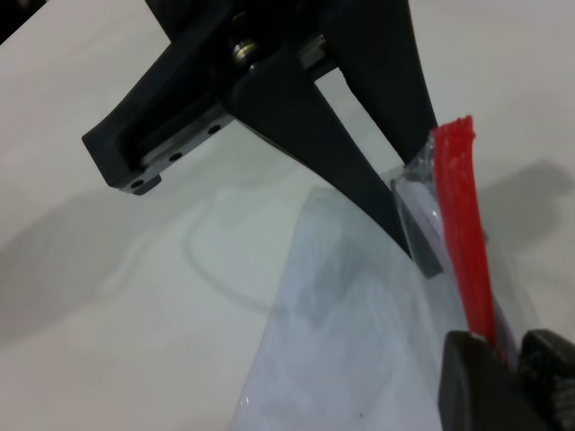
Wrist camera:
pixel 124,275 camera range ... 15.2 inches
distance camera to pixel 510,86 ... 12.8 inches
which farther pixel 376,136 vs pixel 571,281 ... pixel 376,136
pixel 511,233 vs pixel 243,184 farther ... pixel 243,184
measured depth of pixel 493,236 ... 11.2 inches
